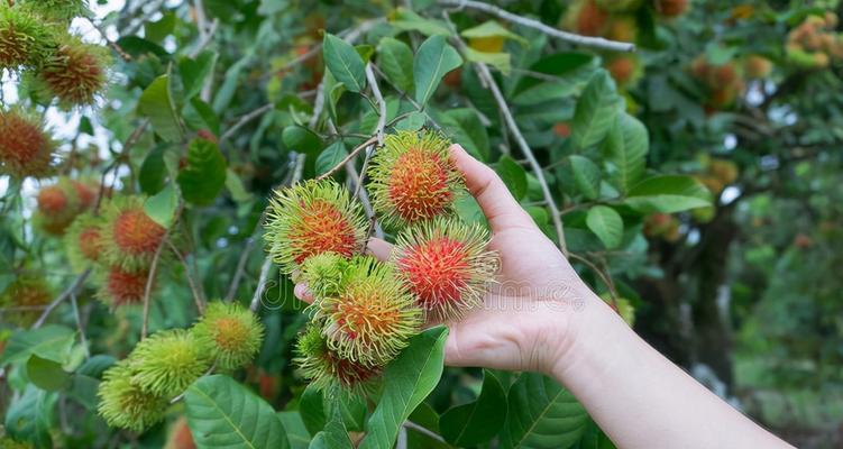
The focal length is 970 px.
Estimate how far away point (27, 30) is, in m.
0.610
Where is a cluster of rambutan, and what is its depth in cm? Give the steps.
Location: (370, 284)
Opposite edges: (310, 378), (447, 140)
Span in the image = √((447 - 310)² + (378 - 140)²) = 275 px
True span ≈ 15.9 cm
Depth = focal length × true span / span in the image = 970 × 15.9 / 275 = 56.1 cm
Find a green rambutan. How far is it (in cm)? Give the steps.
Location: (368, 313)
Opposite edges: (364, 364), (373, 257)
Span in the image = √((373 - 364)² + (364 - 257)²) = 107 px
True span ≈ 5.9 cm
Depth = focal length × true span / span in the image = 970 × 5.9 / 107 = 53.5 cm
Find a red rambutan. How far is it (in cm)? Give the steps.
Location: (446, 266)
Opposite edges: (409, 228), (480, 303)
Span in the image = √((480 - 409)² + (303 - 228)²) = 103 px
True span ≈ 6.1 cm
Depth = focal length × true span / span in the image = 970 × 6.1 / 103 = 57.4 cm
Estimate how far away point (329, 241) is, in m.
0.559
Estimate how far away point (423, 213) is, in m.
0.574
